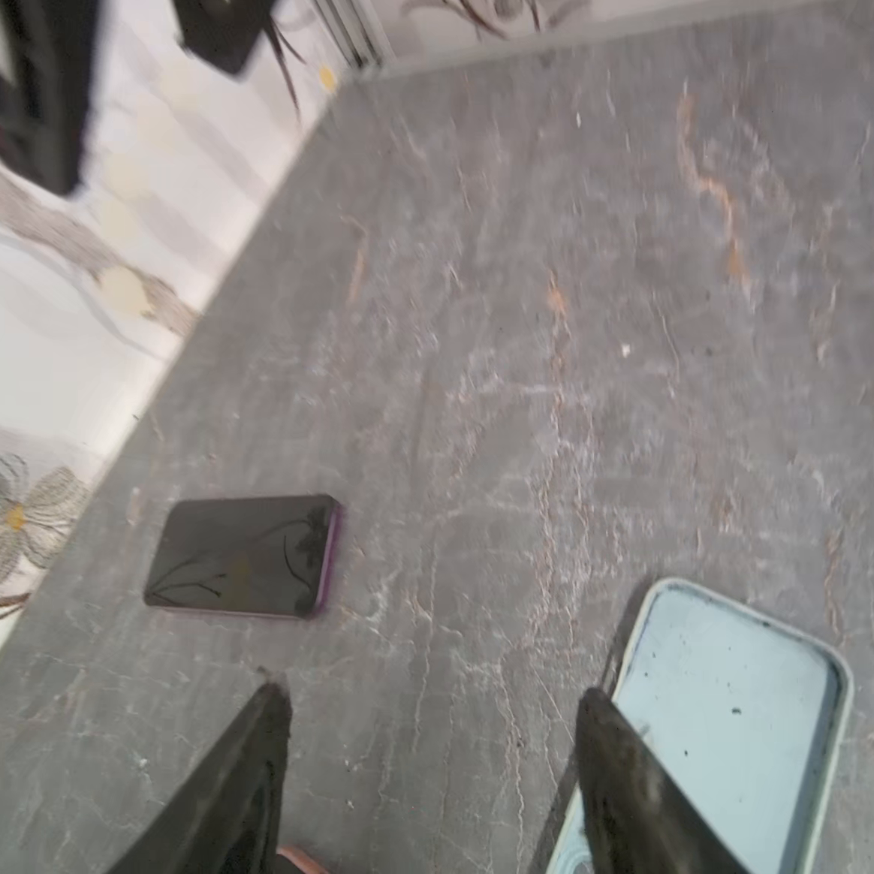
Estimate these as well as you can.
Which way should the gripper drift, right or left, to bump into the dark phone?
Answer:
left
Where would you grab the pale blue phone case at pixel (730, 722), its right or left side, to pull it out toward the nearest side edge of the image?
Answer:
right
Where would you grab the dark phone, its left or right side, to pull it in toward the middle of the image?
Answer:
right
